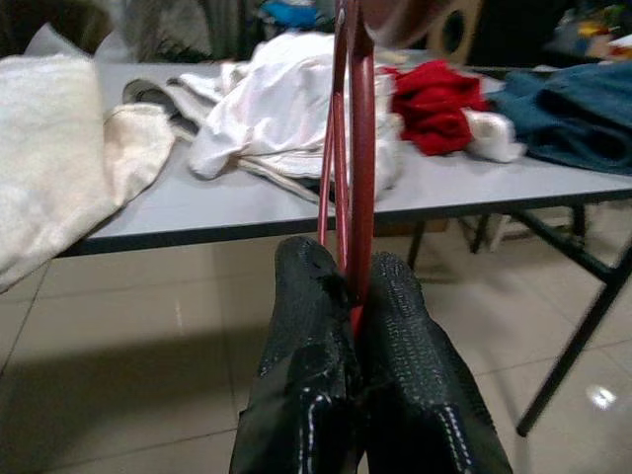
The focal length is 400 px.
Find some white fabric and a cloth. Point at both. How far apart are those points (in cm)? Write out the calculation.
White fabric: at (495, 143), depth ≈ 50.7 cm
Cloth: at (571, 118), depth ≈ 54.8 cm
Gap across the image ≈ 13.1 cm
Depth gap = 54.8 − 50.7 = 4.1 cm
Total distance = √(gap across the image² + depth gap²) = √(13.1² + 4.1²) = 13.7 cm
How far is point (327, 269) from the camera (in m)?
0.077
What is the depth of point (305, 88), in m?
0.471
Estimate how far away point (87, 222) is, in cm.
32.0
